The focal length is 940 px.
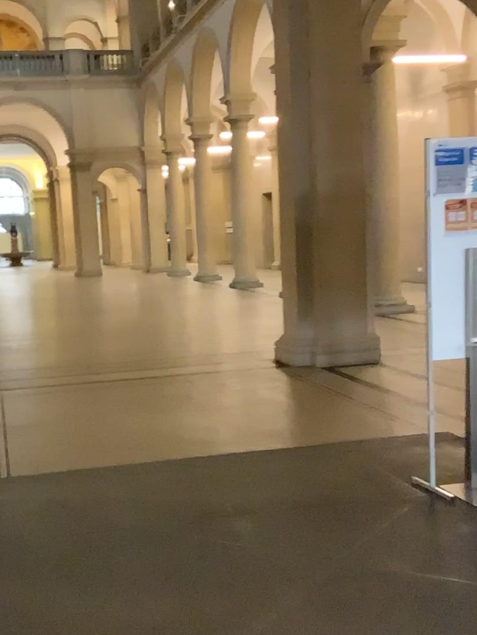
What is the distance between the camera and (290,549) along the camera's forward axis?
4324 mm

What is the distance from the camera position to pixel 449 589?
149 inches

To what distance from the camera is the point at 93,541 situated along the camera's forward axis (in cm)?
454

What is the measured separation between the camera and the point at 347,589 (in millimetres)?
3834
